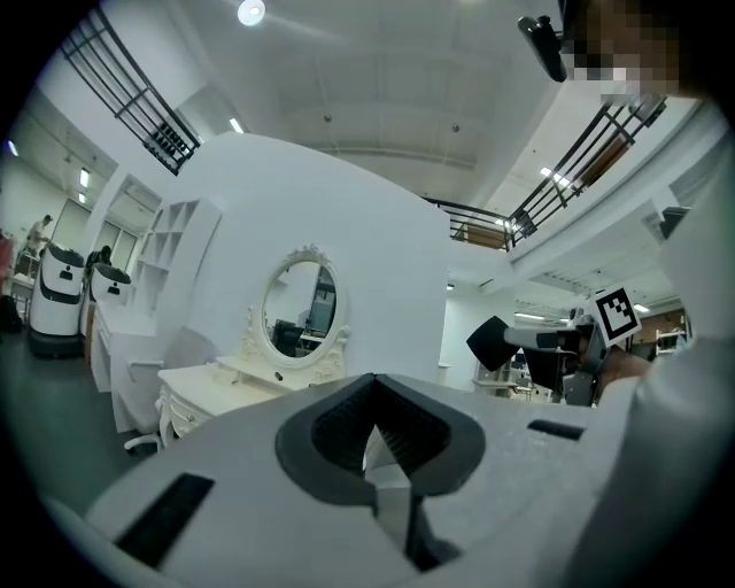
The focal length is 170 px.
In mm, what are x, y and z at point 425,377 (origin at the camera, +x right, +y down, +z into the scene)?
(302, 462, 859)

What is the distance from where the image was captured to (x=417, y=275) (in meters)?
0.993

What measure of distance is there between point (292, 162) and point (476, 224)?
319.5 centimetres

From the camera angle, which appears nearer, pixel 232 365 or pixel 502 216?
pixel 232 365

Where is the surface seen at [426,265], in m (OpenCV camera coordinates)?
(0.342, -0.158, 1.005)

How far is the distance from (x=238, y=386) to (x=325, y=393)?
0.987 meters

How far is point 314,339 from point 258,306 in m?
0.392

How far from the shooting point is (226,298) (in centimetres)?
101.2

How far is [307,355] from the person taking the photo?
0.862 metres

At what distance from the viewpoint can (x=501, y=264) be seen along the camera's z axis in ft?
8.714

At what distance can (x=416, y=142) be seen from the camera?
3.702 metres

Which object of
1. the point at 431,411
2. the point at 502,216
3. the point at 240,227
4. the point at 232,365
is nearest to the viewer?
the point at 431,411

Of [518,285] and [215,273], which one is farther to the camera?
[518,285]

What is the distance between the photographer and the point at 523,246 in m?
2.213

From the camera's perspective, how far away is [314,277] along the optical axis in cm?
101.3

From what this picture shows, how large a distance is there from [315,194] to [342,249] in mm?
546

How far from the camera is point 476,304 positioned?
12.152 feet

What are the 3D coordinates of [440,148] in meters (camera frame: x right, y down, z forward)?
(1.920, -3.901, 3.712)

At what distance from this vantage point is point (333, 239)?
1071mm

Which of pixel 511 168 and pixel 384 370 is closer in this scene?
pixel 384 370

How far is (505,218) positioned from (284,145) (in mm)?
3983

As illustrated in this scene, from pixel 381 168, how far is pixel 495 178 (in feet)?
10.821

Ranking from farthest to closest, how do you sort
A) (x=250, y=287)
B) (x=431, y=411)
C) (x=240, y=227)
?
(x=240, y=227), (x=250, y=287), (x=431, y=411)
